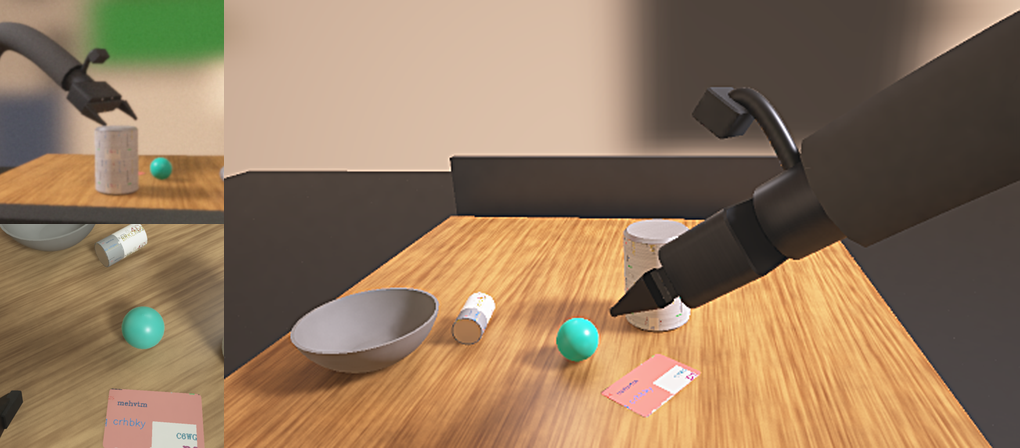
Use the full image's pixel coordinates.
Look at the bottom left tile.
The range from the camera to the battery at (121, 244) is thirty-three centimetres.
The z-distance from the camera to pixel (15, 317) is thirty-two centimetres.
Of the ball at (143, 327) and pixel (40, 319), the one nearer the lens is the ball at (143, 327).
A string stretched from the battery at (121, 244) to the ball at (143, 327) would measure thirteen centimetres.
